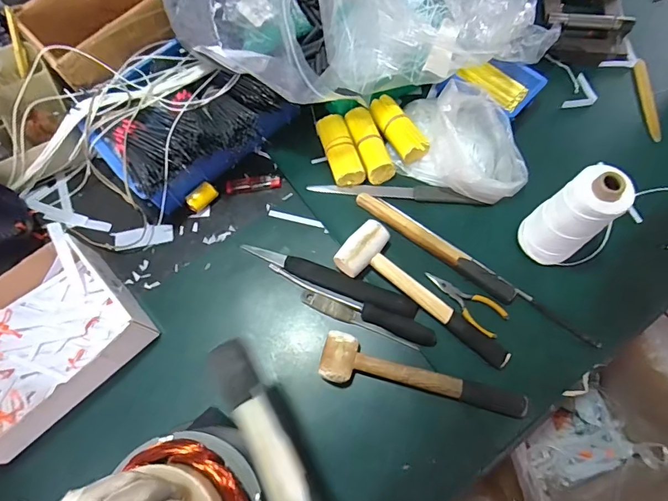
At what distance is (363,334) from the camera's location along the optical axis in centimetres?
58.8

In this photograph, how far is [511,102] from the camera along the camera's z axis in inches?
27.55

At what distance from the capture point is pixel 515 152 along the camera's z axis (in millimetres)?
640

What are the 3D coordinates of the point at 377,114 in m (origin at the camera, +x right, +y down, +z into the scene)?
(0.070, -0.218, 0.675)

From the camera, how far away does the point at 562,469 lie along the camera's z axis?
1014 mm

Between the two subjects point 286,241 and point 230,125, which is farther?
point 286,241

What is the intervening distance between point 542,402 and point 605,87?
0.567 m

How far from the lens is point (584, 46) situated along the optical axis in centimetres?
74.4

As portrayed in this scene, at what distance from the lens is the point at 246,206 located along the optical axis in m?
0.666

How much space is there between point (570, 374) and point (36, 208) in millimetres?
838

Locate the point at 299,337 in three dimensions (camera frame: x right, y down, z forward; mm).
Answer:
(-48, 121, 584)

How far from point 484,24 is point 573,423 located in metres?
0.931

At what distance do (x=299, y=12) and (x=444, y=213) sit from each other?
35.6cm

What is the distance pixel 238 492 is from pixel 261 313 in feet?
0.806

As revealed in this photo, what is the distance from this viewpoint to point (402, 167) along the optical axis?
67.8cm

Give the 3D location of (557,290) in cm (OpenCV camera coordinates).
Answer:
(32.4, 5.7, 61.2)

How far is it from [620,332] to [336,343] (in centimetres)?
38.9

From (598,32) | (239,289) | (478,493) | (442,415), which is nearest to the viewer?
(442,415)

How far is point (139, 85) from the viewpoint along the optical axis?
629 mm

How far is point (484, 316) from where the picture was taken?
1.921 feet

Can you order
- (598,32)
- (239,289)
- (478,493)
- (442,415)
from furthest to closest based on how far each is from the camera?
(478,493) > (598,32) > (239,289) > (442,415)

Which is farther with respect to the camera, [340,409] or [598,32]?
[598,32]

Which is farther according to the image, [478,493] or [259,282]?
[478,493]
